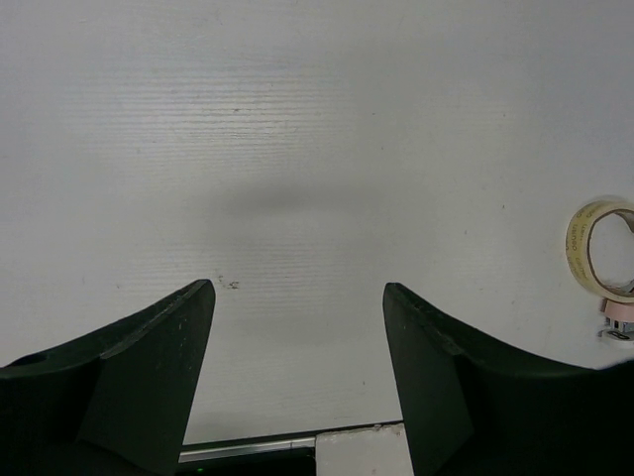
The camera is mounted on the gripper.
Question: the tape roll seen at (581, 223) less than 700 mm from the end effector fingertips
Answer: yes

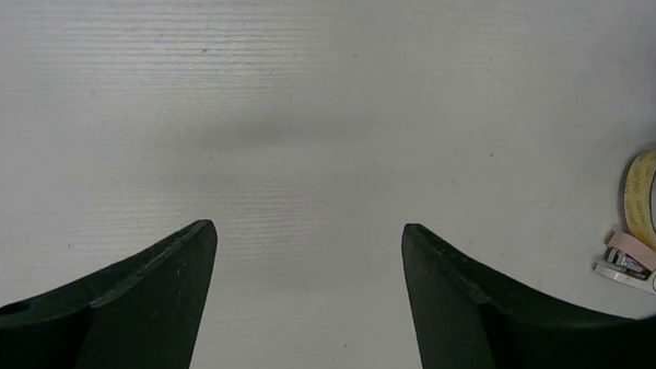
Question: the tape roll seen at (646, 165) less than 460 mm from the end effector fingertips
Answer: yes

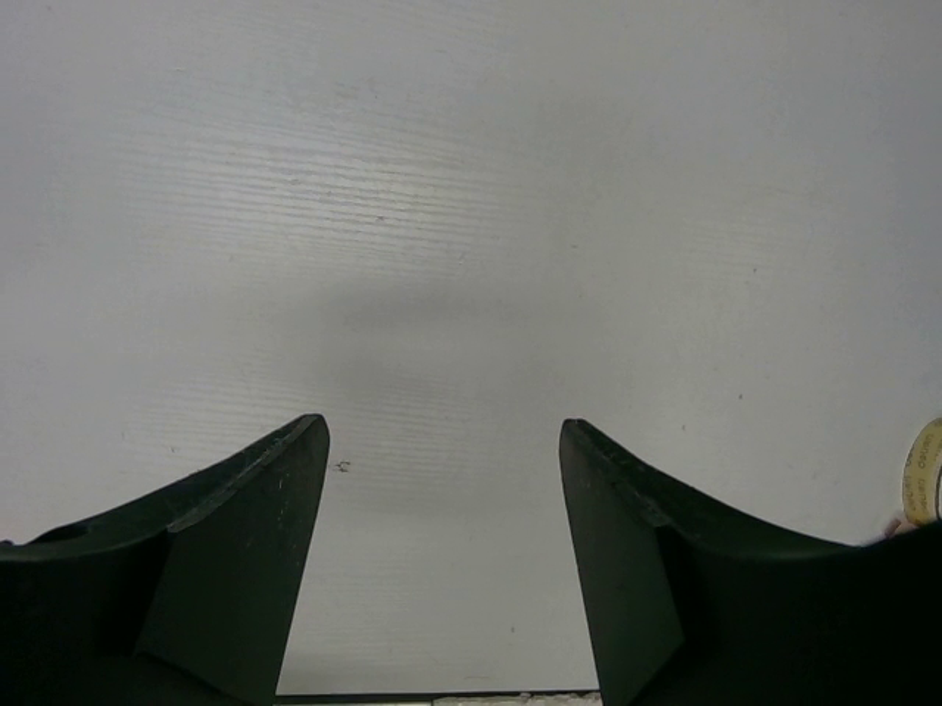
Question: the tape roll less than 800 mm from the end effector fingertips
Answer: yes

